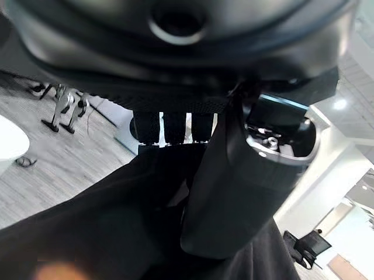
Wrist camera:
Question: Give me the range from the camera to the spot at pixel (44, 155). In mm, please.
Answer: 1199 millimeters

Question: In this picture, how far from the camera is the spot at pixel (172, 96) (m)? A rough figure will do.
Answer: 0.08 meters

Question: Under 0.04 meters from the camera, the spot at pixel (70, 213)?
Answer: No

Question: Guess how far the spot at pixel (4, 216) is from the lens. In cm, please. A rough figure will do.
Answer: 76 centimeters

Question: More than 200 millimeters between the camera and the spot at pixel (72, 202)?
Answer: No

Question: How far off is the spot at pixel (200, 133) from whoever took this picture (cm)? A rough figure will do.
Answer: 14 centimeters

